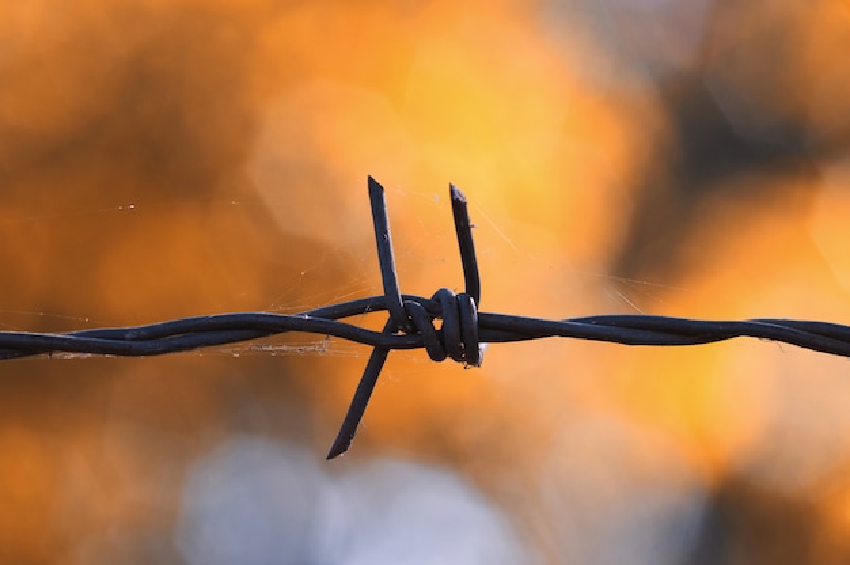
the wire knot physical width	0.012 meters
